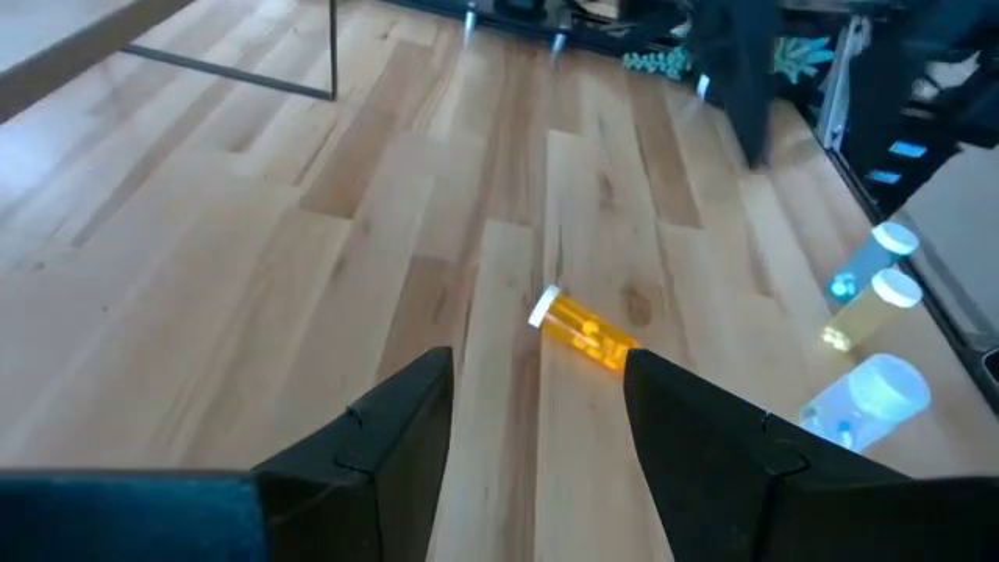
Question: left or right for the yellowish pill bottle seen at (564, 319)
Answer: right

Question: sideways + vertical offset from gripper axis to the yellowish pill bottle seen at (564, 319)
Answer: 2.6cm right; 6.8cm down

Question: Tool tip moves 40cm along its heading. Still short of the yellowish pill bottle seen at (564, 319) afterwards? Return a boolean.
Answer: False

